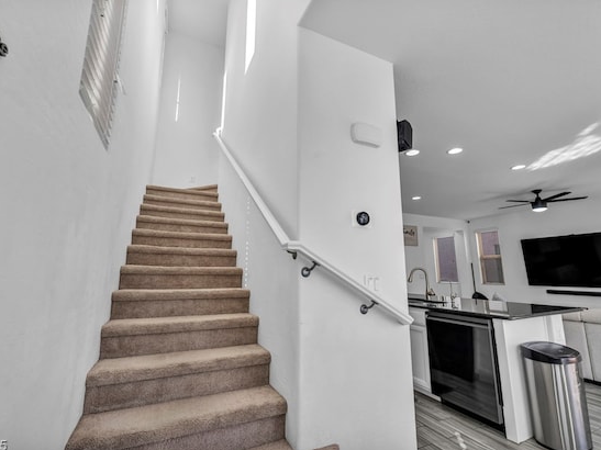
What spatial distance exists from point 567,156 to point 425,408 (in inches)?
132

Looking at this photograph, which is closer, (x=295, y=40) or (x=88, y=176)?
(x=88, y=176)

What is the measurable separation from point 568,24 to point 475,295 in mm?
4885

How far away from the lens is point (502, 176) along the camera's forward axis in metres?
4.07

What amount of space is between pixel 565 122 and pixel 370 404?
3.04m

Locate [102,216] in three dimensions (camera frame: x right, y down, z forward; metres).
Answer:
(-1.14, -0.05, 1.56)

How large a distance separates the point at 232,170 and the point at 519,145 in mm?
3206

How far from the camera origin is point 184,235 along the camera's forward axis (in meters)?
2.71

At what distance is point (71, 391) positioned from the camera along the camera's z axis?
1180 mm

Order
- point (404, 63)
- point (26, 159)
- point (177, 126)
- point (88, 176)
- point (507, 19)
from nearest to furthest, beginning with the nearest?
point (26, 159) → point (88, 176) → point (507, 19) → point (404, 63) → point (177, 126)

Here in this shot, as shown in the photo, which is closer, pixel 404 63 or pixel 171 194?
pixel 404 63

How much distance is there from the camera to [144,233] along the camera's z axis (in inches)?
101

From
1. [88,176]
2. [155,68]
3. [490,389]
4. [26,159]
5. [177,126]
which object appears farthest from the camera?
[177,126]

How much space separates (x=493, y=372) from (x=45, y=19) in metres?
3.55

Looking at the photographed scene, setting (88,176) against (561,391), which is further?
(561,391)

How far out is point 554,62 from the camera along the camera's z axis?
73.3 inches

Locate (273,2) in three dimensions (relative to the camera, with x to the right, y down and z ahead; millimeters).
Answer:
(-216, -1730, 2133)

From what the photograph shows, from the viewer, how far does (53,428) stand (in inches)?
39.6

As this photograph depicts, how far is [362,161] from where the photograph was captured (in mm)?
1708

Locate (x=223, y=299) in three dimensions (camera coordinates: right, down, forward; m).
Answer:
(-0.61, 0.58, 2.16)

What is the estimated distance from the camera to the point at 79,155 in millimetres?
1178

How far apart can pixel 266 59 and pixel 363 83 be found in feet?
3.10

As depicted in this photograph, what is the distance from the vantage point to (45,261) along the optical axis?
3.00 ft
